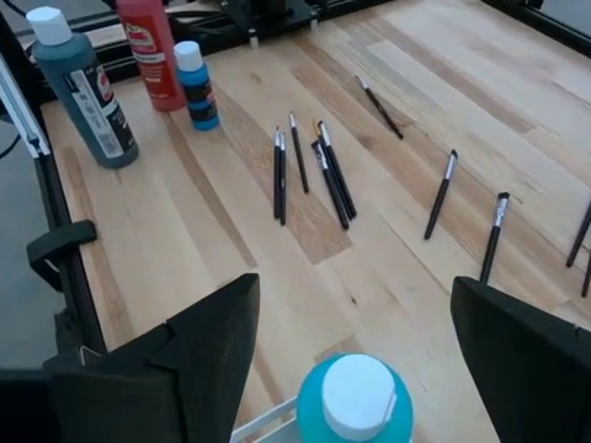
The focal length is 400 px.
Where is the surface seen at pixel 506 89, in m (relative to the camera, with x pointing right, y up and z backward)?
(0.289, 0.181, -0.529)

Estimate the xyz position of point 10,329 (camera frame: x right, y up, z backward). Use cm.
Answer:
(-86.4, -32.8, -126.1)

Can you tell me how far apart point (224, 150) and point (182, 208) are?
0.308ft

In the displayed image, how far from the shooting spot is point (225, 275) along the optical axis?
14.66 inches

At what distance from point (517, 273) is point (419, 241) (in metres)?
0.093

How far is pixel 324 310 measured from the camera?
34.6 cm

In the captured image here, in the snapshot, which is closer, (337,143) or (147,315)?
(147,315)

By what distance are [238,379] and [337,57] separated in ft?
1.917

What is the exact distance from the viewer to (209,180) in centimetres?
44.9

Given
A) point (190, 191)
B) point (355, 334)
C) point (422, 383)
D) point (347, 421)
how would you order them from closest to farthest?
point (347, 421)
point (422, 383)
point (355, 334)
point (190, 191)

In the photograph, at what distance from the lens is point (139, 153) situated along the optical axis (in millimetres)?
481

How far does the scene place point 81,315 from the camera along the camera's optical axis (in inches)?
13.99

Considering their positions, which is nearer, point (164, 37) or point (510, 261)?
point (510, 261)

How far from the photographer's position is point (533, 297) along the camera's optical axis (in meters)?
0.341

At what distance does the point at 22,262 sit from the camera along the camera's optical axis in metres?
1.414

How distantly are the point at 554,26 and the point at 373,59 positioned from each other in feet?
0.982

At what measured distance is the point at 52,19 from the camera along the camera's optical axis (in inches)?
13.82
